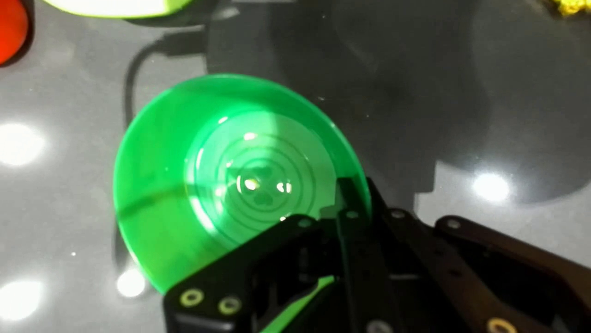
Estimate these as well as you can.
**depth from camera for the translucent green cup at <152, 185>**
17.4 centimeters

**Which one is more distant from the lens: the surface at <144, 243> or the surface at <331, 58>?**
The surface at <331, 58>

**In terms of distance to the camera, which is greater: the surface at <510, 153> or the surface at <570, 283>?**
The surface at <510, 153>

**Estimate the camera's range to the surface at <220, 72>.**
23.1 centimeters

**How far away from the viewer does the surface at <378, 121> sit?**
23.9 centimeters

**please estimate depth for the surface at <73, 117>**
23.4 centimeters

